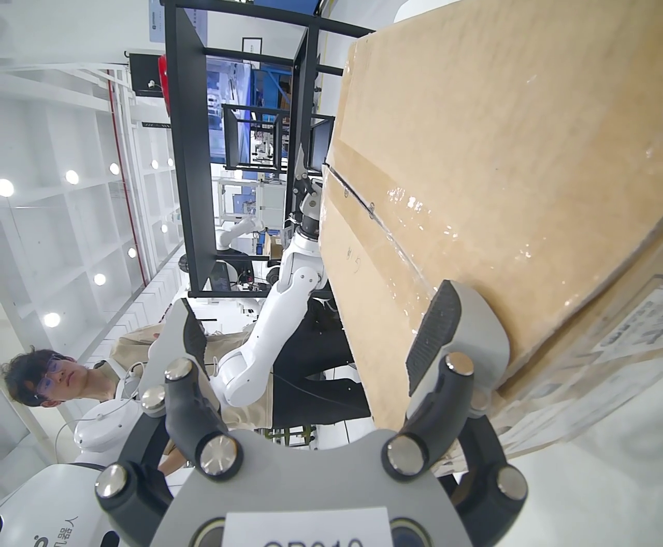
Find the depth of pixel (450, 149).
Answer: Approximately 11.8cm
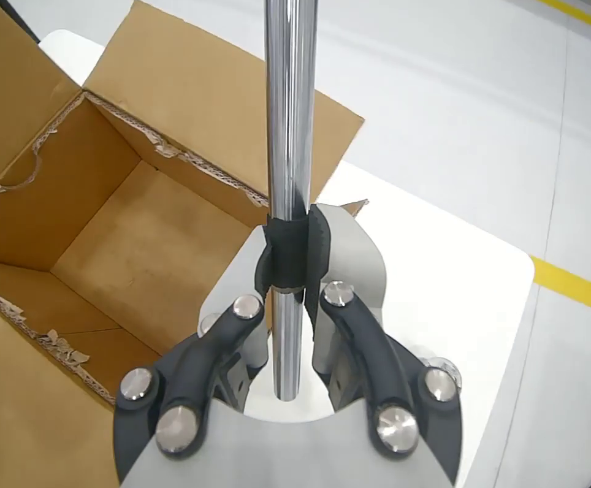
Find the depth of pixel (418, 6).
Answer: Approximately 128.6cm
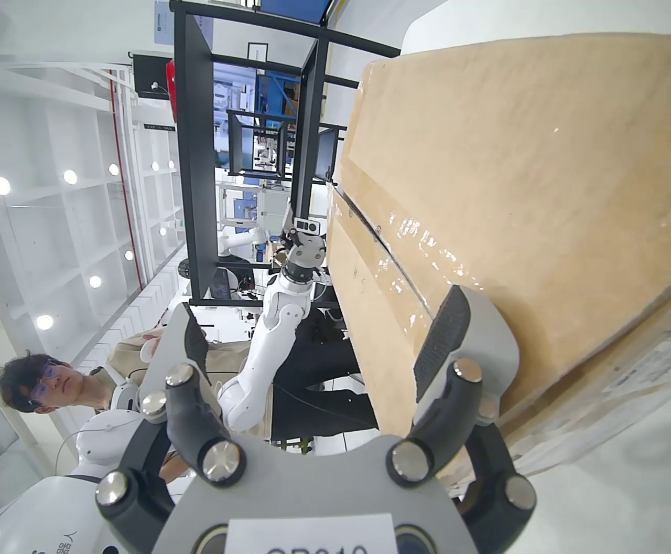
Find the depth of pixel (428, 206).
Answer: Approximately 13.4cm
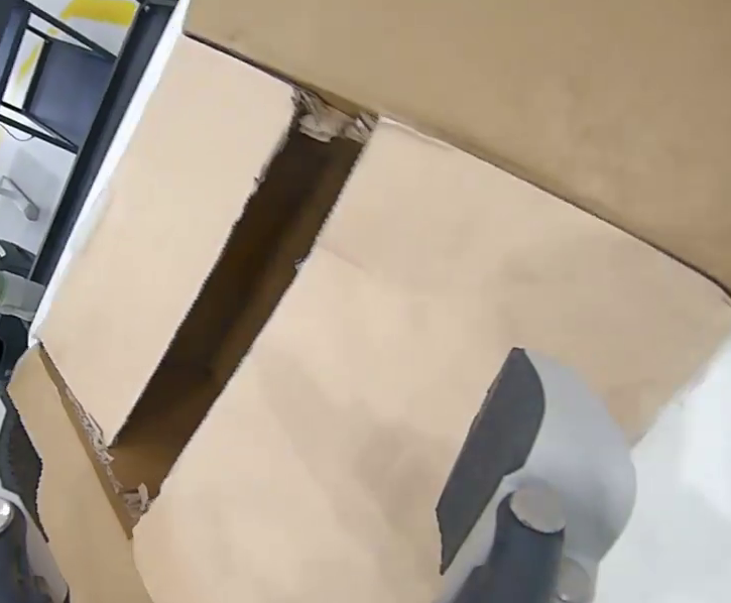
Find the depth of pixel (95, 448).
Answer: Approximately 26.8cm
